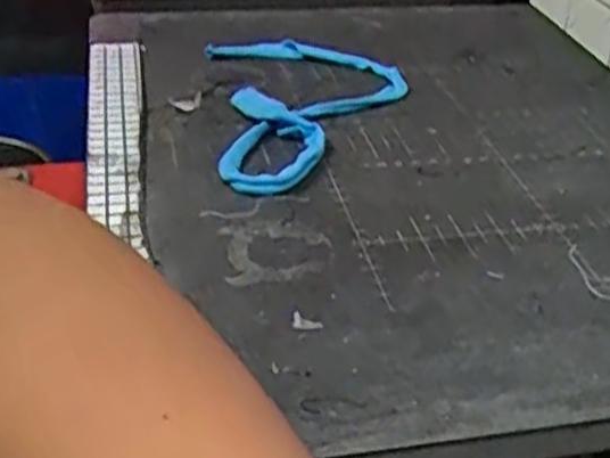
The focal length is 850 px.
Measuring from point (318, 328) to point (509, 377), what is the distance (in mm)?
77

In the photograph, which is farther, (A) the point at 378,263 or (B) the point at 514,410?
(A) the point at 378,263

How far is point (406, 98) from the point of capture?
534mm

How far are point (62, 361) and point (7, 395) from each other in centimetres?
1.7

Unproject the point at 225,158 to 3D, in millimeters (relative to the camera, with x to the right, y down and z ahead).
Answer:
(-41, -36, 441)

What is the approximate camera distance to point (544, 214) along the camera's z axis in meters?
0.42

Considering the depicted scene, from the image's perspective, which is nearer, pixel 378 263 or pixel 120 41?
pixel 378 263

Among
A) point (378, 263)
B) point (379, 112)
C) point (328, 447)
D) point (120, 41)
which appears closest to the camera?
point (328, 447)

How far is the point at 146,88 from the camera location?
51.5 centimetres

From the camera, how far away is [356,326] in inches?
13.50

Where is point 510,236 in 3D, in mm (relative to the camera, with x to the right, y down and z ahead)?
(99, 4, 405)

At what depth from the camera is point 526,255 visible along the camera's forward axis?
1.289ft

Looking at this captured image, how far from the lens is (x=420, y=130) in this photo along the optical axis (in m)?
0.50

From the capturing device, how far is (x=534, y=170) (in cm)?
46.2

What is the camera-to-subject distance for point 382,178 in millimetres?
447

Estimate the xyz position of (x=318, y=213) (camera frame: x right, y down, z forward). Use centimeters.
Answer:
(0.6, -0.8, 41.6)

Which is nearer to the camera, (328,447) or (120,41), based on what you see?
(328,447)

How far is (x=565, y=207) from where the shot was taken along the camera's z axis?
0.43m

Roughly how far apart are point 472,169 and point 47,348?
0.29 m

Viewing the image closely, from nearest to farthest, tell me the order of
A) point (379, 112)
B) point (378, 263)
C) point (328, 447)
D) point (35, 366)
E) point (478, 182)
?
point (35, 366)
point (328, 447)
point (378, 263)
point (478, 182)
point (379, 112)

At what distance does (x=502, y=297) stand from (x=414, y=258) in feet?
0.15

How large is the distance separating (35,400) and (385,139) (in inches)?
11.81

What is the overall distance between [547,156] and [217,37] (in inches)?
10.32
